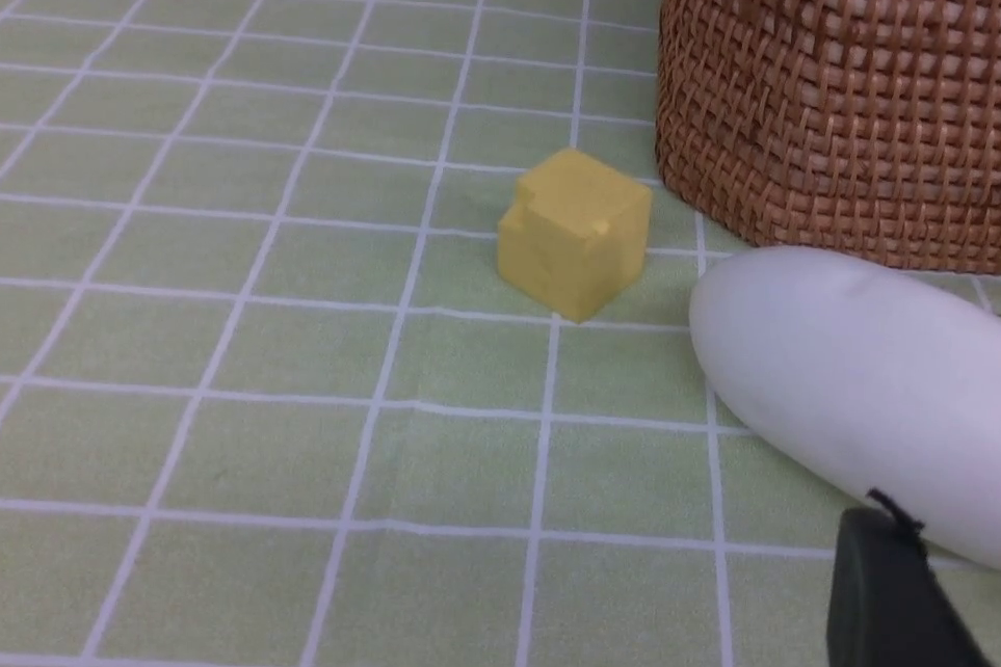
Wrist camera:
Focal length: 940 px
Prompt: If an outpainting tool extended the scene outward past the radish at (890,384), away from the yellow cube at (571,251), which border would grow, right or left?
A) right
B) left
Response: A) right

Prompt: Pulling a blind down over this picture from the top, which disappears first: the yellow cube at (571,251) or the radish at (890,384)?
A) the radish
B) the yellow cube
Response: B) the yellow cube

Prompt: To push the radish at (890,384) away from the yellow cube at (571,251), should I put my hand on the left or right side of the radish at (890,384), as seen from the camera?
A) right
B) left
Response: B) left

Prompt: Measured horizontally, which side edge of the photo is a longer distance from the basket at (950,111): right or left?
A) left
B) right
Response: A) left

